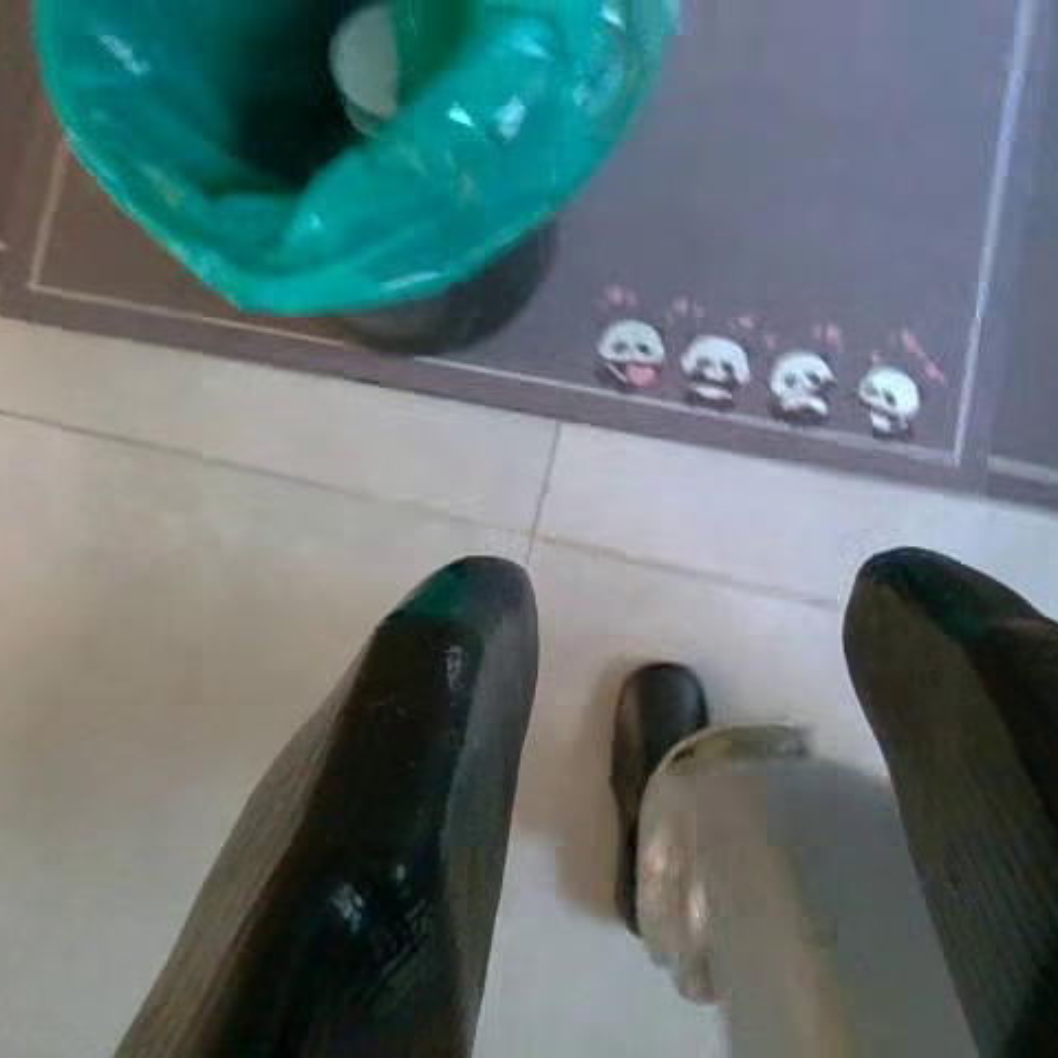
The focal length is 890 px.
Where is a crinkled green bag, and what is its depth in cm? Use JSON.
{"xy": [197, 104], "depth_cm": 47.1}
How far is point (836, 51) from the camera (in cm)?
66.8
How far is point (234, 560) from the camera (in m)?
0.64
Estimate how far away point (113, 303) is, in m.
0.65
